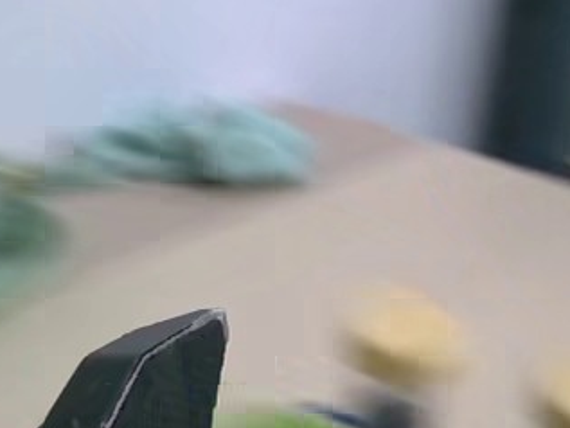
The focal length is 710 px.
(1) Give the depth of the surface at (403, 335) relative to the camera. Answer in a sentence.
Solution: Looking through the camera, the surface at (403, 335) is about 21.3 cm away.
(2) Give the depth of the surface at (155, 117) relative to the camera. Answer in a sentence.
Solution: Looking through the camera, the surface at (155, 117) is about 69.2 cm away.
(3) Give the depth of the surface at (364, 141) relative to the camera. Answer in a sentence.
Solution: Looking through the camera, the surface at (364, 141) is about 78.1 cm away.
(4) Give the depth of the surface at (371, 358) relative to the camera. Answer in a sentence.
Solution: Looking through the camera, the surface at (371, 358) is about 21.1 cm away.
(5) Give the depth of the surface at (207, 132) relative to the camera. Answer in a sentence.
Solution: Looking through the camera, the surface at (207, 132) is about 62.5 cm away.
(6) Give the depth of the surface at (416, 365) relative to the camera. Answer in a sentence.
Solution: Looking through the camera, the surface at (416, 365) is about 21.1 cm away.
